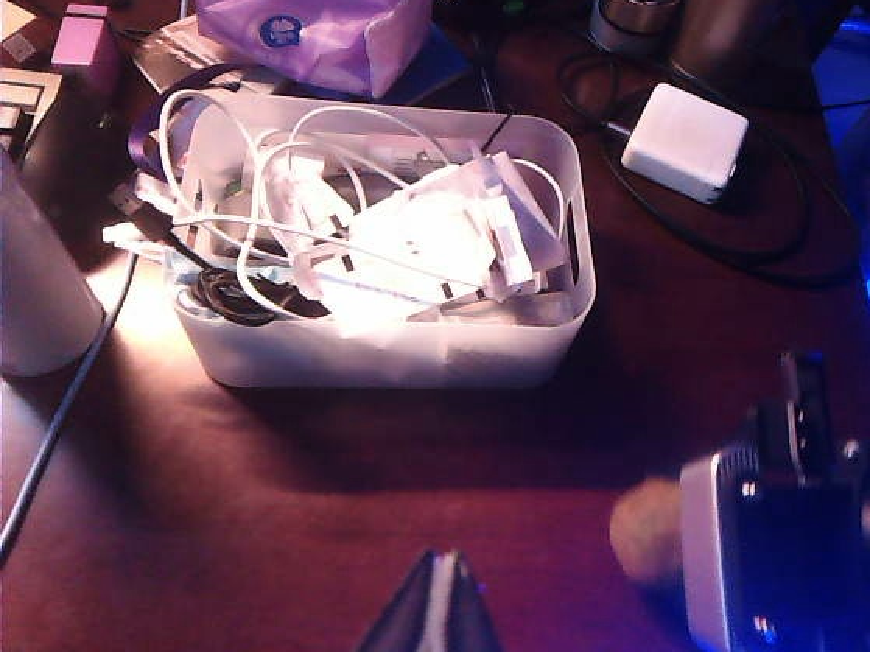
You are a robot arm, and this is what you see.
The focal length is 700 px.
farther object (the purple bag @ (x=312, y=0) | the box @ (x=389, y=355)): the purple bag
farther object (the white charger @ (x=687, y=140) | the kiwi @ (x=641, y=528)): the white charger
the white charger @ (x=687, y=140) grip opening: 79 mm
